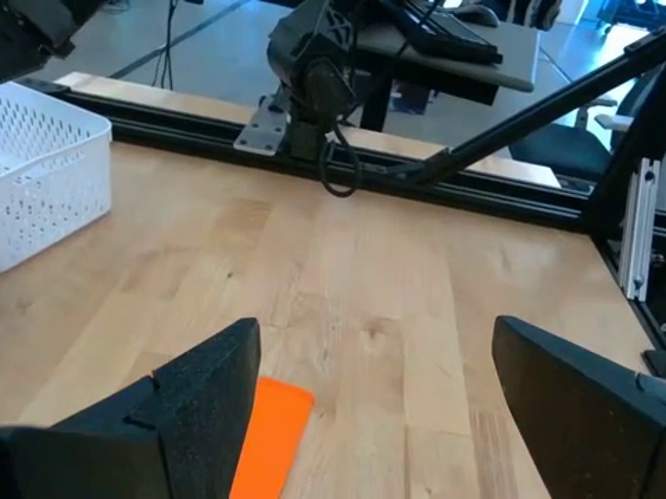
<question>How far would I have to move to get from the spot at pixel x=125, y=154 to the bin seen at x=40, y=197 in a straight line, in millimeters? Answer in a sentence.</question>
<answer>distance from the spot at pixel x=125, y=154 to the bin seen at x=40, y=197 is roughly 189 mm</answer>
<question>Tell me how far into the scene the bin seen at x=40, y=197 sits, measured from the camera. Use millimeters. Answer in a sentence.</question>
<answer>The bin seen at x=40, y=197 is at a depth of 340 mm.</answer>
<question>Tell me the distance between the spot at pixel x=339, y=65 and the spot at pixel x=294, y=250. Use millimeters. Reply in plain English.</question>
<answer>Straight-line distance, the spot at pixel x=339, y=65 to the spot at pixel x=294, y=250: 202 mm.</answer>
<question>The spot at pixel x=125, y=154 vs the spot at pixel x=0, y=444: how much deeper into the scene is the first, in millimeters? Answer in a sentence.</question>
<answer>The depth of the spot at pixel x=125, y=154 minus the depth of the spot at pixel x=0, y=444 comes out to 479 mm.</answer>
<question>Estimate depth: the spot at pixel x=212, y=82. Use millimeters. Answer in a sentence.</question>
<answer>The spot at pixel x=212, y=82 is at a depth of 2905 mm.</answer>
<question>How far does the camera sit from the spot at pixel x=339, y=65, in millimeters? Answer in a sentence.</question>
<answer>The depth of the spot at pixel x=339, y=65 is 469 mm.</answer>
